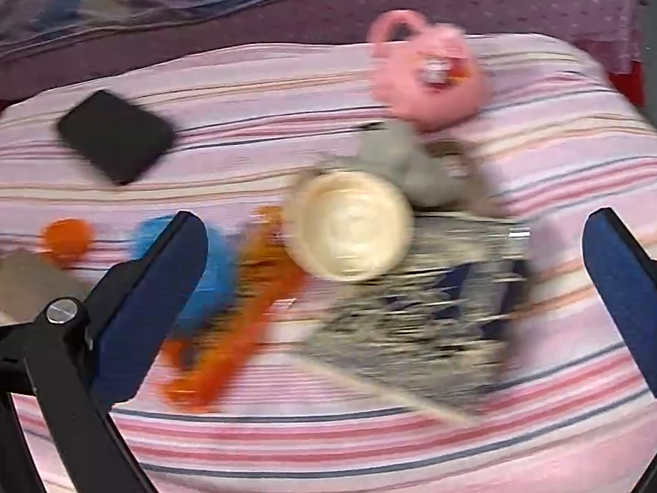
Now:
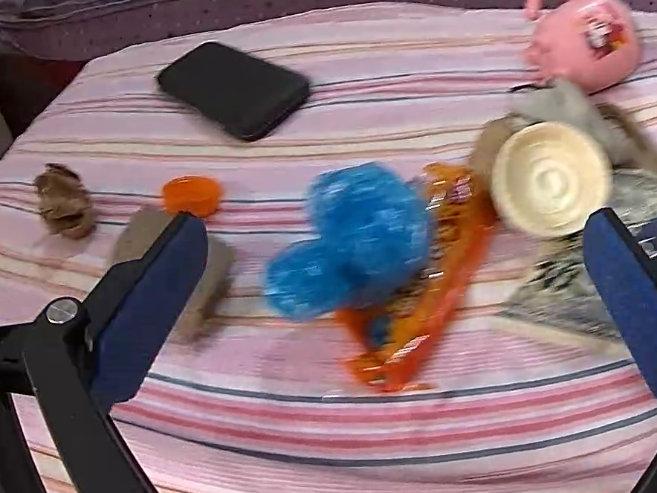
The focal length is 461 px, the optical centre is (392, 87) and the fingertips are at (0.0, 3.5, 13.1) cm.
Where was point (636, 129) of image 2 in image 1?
[477, 164]
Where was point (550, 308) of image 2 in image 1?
[334, 351]
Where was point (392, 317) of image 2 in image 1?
[197, 348]
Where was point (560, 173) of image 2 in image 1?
[360, 220]
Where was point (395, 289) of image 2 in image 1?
[205, 323]
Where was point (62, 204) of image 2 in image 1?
out of view
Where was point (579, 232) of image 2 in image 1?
[376, 276]
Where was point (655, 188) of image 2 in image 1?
[464, 233]
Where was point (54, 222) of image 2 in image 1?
out of view
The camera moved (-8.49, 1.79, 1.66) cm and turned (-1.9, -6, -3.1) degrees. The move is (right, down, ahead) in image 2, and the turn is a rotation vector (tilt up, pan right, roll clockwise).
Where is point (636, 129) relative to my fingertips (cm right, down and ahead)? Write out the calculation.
Match in image 1: (477, 164)
Lens distortion: too large to triangulate
Depth by eye ≈ 29.7 cm
Right of the camera ≈ 17.6 cm
Down from the camera ≈ 3.0 cm
From the fingertips = (right, down, depth) - fingertips = (17.6, 3.0, 29.7) - (0.0, 3.5, 13.1) = (17.6, -0.5, 16.6) cm
Between the fingers? no
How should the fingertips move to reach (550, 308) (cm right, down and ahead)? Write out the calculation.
Match in image 1: (334, 351)
Lens distortion: too large to triangulate
Depth by eye ≈ 18.1 cm
Right of the camera ≈ 7.1 cm
Down from the camera ≈ 9.9 cm
From the fingertips = (right, down, depth) - fingertips = (7.1, 9.9, 18.1) - (0.0, 3.5, 13.1) = (7.1, 6.4, 5.0) cm
Between the fingers? no
